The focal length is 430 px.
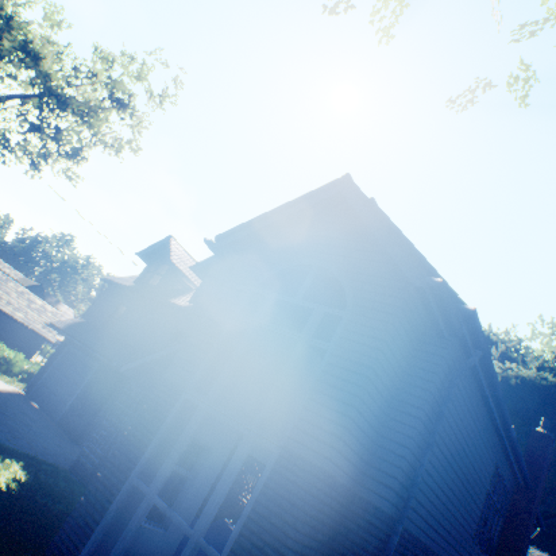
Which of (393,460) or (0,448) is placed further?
(0,448)

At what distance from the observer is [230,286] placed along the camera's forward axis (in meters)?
9.74

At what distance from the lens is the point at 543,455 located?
14.5 m

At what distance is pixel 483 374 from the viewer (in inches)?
349

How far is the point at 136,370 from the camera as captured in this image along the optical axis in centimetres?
1504

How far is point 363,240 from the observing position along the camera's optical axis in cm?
867

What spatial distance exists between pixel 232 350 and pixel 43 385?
1600 cm

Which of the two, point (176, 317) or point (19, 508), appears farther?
point (176, 317)

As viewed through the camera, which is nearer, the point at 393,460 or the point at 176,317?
the point at 393,460

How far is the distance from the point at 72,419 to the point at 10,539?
476 inches

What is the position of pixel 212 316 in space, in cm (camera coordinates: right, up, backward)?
(-143, -81, -942)

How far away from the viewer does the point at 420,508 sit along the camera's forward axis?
26.4ft

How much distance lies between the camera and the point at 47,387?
21.3 metres

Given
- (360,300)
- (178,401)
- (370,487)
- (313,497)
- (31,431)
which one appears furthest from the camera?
(31,431)

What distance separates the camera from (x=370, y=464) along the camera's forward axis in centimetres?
729

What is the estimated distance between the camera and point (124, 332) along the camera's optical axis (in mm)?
20968

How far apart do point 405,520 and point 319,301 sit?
4459mm

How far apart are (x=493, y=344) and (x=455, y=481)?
4650 centimetres

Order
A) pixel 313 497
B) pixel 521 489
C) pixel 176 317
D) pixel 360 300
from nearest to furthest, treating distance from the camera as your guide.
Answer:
pixel 313 497
pixel 360 300
pixel 521 489
pixel 176 317

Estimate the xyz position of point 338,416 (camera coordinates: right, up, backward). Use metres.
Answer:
(0.91, -2.08, -6.78)

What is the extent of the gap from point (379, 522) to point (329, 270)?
14.0 feet

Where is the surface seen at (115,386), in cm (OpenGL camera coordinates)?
(-710, -467, -1896)

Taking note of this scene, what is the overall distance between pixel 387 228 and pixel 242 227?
350 cm
